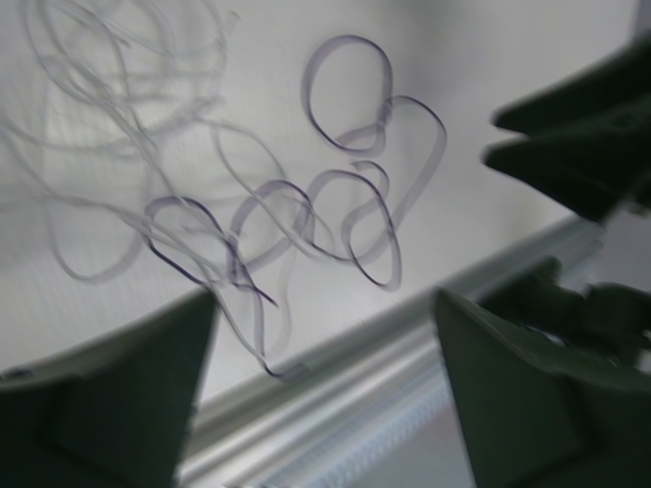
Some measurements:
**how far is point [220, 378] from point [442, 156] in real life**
Just about 256 mm.

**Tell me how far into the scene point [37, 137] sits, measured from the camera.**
166 mm from the camera.

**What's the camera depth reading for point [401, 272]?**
That's 356 mm.

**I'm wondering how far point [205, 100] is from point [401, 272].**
The distance is about 221 mm.

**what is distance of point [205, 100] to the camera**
Looks like 207 mm.

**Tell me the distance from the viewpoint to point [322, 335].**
I'd say 312 mm.

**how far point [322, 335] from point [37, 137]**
Straight line: 220 mm.

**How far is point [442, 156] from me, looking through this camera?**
Point [442, 156] sits about 351 mm away.

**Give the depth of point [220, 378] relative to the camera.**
I'd say 259 mm.

